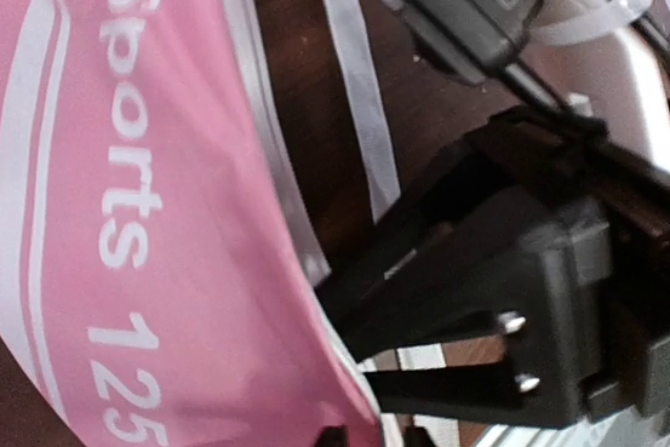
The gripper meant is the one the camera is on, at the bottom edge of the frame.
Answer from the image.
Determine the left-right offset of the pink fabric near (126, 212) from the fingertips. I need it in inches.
Around 2.7 inches to the left.
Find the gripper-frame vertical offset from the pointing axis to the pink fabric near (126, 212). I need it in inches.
Move 2.0 inches up.
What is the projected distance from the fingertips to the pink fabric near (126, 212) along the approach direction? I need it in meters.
Around 0.029 meters to go.
